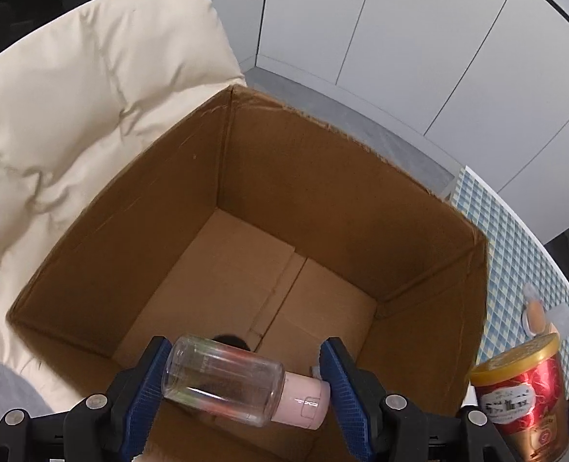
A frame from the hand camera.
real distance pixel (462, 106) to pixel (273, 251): 44.8 inches.
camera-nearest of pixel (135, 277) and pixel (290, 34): Pixel (135, 277).
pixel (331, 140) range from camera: 10.4 inches.
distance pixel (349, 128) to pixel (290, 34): 20.6 inches.
